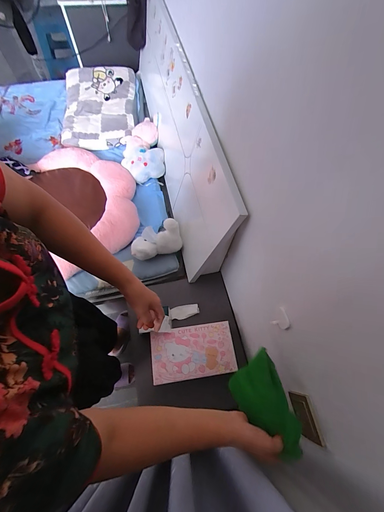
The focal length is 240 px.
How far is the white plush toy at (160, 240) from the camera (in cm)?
96.6
